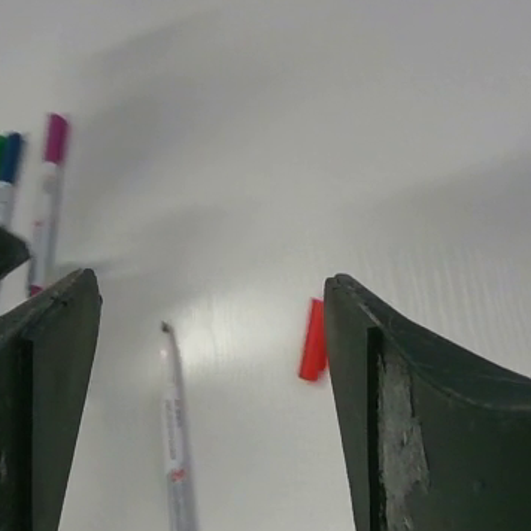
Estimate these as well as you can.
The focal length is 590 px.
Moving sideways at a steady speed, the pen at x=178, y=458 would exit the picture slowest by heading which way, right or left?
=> right
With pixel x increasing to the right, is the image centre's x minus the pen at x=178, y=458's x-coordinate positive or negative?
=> positive
